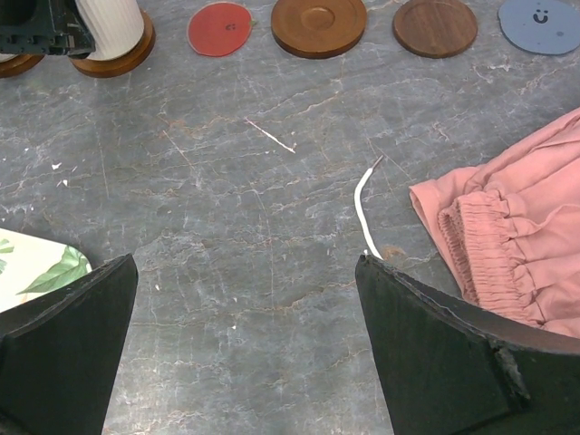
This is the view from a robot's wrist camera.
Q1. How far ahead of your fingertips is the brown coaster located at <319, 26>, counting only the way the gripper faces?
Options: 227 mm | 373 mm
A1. 373 mm

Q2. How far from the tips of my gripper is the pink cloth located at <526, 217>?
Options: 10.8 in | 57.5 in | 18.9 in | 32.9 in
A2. 10.8 in

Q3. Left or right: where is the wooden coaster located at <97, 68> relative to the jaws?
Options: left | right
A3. left

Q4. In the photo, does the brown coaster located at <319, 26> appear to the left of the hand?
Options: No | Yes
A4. No

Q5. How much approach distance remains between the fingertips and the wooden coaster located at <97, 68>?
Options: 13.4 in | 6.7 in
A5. 13.4 in

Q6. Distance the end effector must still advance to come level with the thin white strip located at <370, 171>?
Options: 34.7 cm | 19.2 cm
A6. 19.2 cm

